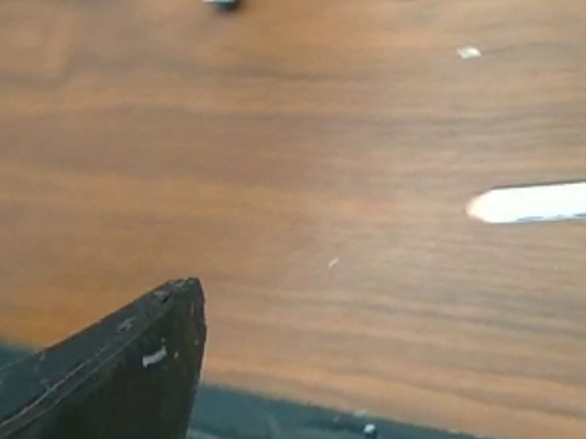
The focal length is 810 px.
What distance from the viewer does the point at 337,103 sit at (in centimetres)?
34.5

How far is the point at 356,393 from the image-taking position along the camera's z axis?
36.6 cm

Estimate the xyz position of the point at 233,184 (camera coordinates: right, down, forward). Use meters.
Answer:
(-0.027, -0.016, 0.383)

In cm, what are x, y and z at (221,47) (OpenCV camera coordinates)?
(-3.2, -7.9, 37.4)

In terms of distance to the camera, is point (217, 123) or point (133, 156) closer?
point (217, 123)

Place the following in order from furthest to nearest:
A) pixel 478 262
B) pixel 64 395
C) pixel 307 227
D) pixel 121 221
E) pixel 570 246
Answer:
pixel 121 221 > pixel 307 227 > pixel 478 262 > pixel 570 246 > pixel 64 395

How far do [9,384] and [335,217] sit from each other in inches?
10.31

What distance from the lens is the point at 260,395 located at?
39.9 centimetres

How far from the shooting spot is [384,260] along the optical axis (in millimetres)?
346

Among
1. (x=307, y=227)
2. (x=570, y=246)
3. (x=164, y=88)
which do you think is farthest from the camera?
(x=164, y=88)

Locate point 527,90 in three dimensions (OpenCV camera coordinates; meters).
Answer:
(0.090, -0.049, 0.298)

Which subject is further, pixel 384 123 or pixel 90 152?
pixel 90 152

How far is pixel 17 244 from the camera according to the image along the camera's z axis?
47.6cm

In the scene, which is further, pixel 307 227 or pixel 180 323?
pixel 307 227

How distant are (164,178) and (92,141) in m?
0.05

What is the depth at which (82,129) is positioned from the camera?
432mm

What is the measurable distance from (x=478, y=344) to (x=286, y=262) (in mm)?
97

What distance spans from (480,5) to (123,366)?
9.25 inches

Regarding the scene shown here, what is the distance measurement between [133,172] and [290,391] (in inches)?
5.29

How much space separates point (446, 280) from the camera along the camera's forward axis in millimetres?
331

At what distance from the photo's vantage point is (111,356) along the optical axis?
109mm

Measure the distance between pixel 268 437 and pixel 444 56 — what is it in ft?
0.67

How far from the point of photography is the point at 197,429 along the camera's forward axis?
1.396 feet
